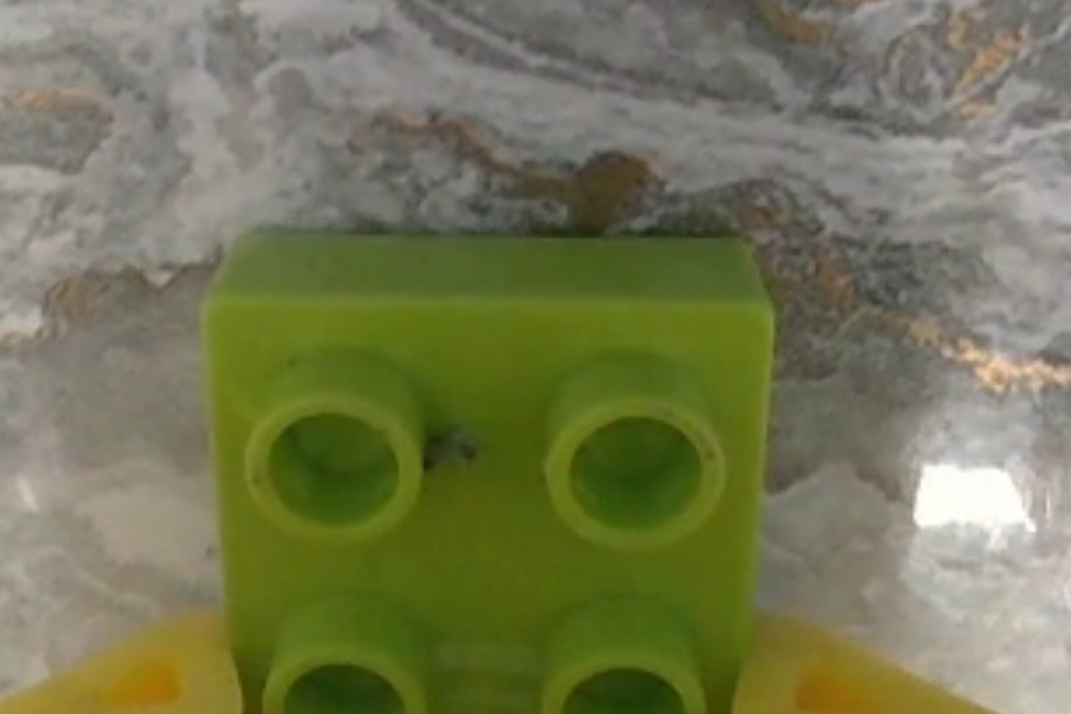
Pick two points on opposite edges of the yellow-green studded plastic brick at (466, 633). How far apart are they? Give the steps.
Actual size: about 3.1 cm
Opposite edges: (232, 633), (750, 633)
Size in the image = 750 - 232 = 518 px
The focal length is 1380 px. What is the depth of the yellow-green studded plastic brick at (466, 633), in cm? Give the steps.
Depth = focal length * actual size / size in the image = 1380 * 3.1 / 518 = 8.3 cm
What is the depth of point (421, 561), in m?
0.081
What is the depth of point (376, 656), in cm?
7.8
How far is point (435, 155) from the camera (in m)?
0.083
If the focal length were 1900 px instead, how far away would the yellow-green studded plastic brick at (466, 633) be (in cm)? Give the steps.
Depth = focal length * actual size / size in the image = 1900 * 3.1 / 518 = 11.4 cm
